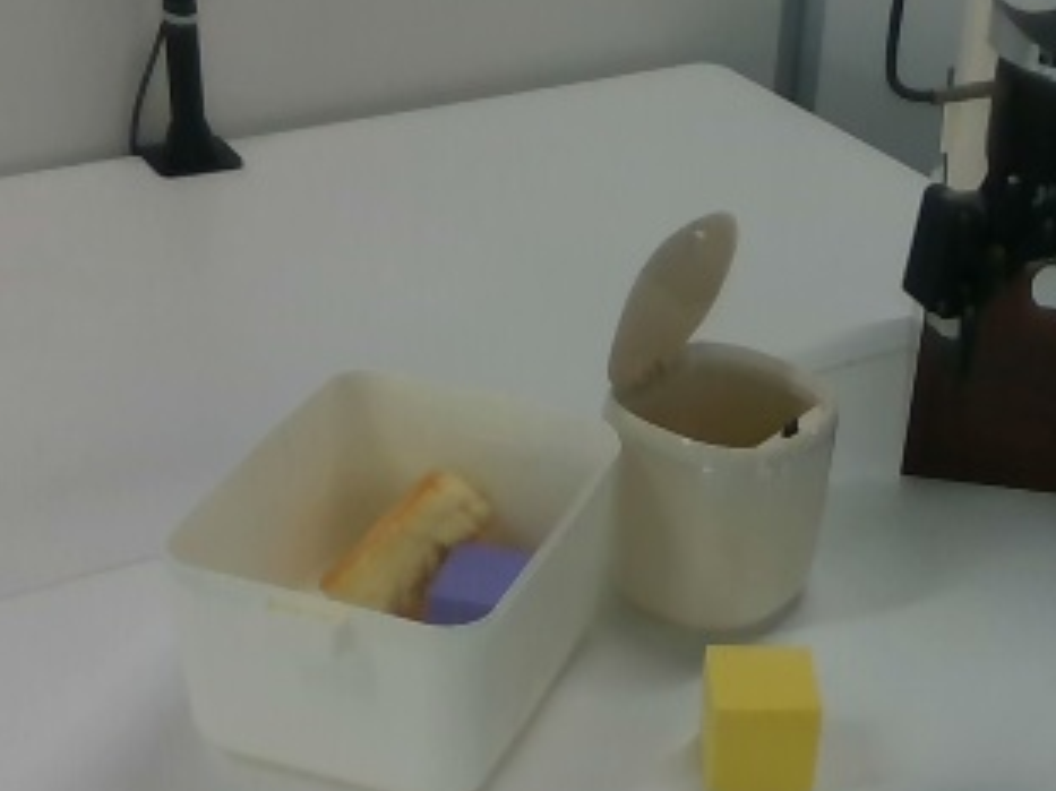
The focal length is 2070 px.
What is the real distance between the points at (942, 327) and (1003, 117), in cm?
11.4
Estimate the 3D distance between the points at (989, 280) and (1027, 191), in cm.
4.8
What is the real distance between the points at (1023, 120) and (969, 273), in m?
0.09
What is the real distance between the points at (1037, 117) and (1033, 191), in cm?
4.5
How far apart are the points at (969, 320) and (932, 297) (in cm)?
3.0
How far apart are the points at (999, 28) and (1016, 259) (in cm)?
11.5
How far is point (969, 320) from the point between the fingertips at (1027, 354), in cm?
6.1
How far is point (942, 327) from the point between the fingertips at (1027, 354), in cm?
6.1
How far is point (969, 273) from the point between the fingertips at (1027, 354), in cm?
6.5
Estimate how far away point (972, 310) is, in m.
1.04
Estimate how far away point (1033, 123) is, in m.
0.99
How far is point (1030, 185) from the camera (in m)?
1.02
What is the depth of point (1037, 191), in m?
1.02
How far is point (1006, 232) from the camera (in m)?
1.03
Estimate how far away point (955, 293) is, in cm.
103.9
